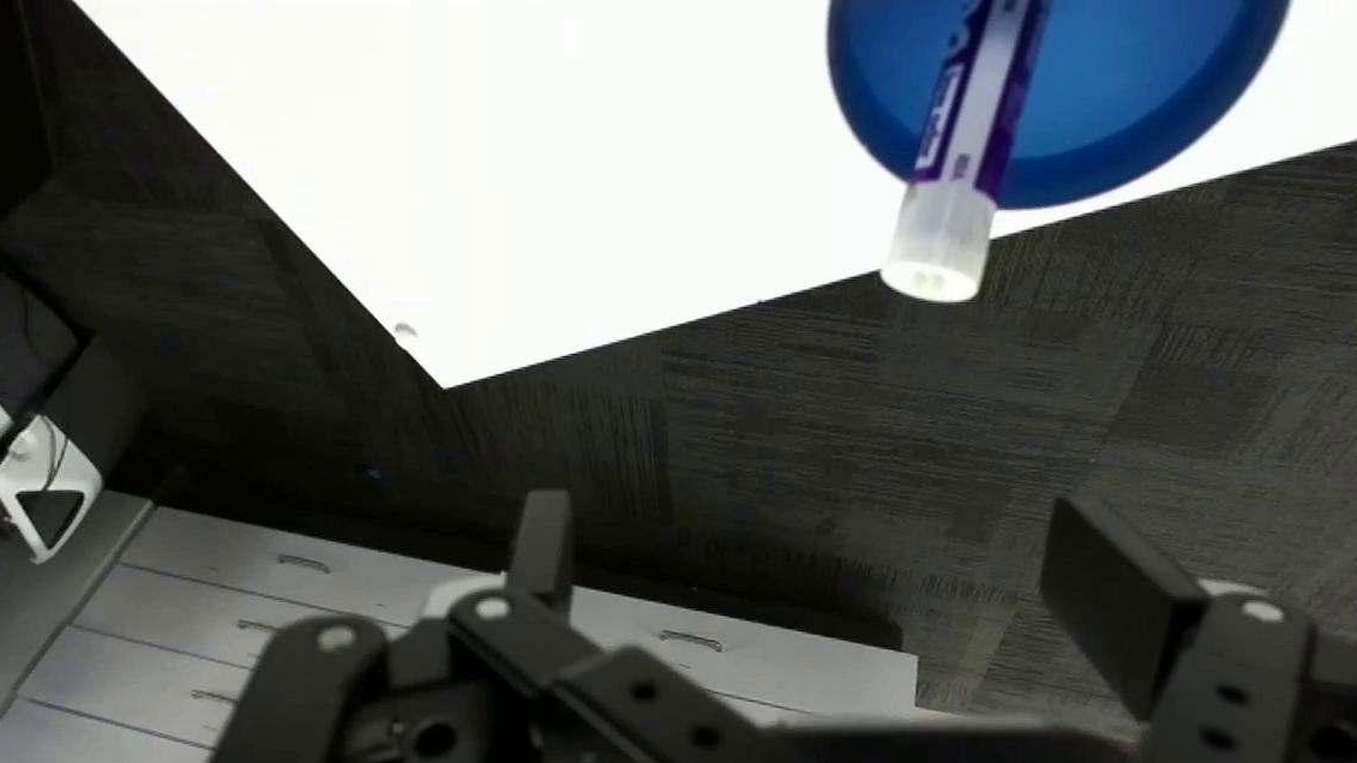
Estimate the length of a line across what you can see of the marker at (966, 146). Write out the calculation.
Physical size: about 1.6 cm
Edge pixels: (923, 135), (1007, 157)
Size in pixels = sqrt((1007 - 923)^2 + (157 - 135)^2) = 87 px
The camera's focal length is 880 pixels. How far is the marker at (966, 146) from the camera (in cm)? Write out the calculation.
Distance from the camera = focal length * physical size / size in pixels = 880 * 1.6 / 87 = 16.2 cm
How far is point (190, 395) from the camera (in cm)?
173.1
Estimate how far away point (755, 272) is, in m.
0.326
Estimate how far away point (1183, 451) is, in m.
1.204
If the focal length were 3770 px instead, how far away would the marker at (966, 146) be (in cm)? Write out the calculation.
Distance from the camera = focal length * physical size / size in pixels = 3770 * 1.6 / 87 = 69.3 cm
